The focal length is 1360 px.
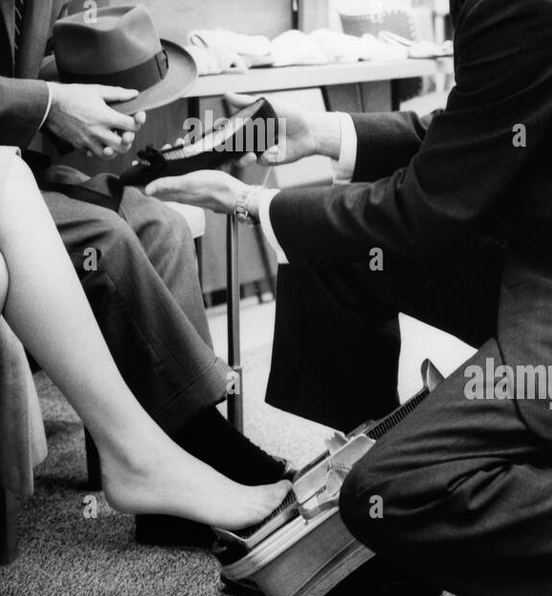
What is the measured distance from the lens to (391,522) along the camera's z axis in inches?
65.2

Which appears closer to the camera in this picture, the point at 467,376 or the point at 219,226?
the point at 467,376

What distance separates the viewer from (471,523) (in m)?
1.63

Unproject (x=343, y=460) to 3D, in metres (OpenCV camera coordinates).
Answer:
(0.09, 0.22, 1.92)

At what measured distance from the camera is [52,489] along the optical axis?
2.62 metres

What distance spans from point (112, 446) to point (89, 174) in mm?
1262

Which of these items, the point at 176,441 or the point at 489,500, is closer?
the point at 489,500

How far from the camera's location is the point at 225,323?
4.06m

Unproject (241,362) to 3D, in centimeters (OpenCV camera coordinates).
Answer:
(-9, 16, 343)

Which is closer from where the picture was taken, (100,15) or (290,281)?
(290,281)

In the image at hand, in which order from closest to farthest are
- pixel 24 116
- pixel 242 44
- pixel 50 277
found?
1. pixel 50 277
2. pixel 24 116
3. pixel 242 44

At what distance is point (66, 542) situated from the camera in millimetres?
2343

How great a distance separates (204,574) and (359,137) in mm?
742

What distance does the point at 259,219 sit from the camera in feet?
6.47

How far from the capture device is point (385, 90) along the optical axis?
15.1 ft

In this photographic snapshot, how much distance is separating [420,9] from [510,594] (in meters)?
4.12

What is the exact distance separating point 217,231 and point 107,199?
1.64 m

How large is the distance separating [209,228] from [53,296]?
232cm

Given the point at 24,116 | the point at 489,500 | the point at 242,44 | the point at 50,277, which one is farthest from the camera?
the point at 242,44

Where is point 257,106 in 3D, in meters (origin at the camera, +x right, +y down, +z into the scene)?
(-0.03, -0.31, 2.18)

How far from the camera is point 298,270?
6.88ft

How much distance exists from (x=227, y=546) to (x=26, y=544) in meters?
0.45

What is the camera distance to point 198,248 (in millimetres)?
3792
